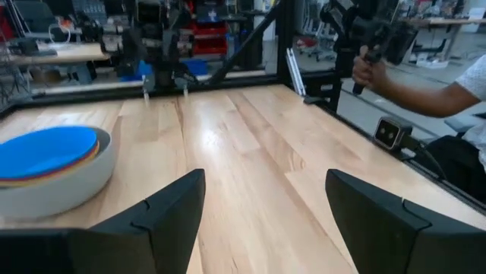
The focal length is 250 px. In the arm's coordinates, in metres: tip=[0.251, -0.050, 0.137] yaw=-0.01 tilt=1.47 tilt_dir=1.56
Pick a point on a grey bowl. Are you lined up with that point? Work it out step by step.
Grey bowl: pixel (61, 189)
Going straight down, the gripper lands: below the image
Error right in the image ≈ -0.227 m
Error up in the image ≈ 0.141 m
Image right, in the arm's axes = (cos(yaw), sin(yaw)) = (cos(-0.01), sin(-0.01)) = (1.000, -0.010)
Image up, in the arm's axes = (-sin(yaw), cos(yaw)) = (0.010, 1.000)
Move = error right · image right + error up · image up = -0.227 · (1.000, -0.010) + 0.141 · (0.010, 1.000) = (-0.226, 0.143) m
Goal = tip + move = (0.251, -0.050) + (-0.226, 0.143) = (0.025, 0.093) m
Distance to move = √((-0.226)² + 0.143²) = 0.267 m
Lined up (within 0.02 m)? 0.267 ≥ 0.02, so no
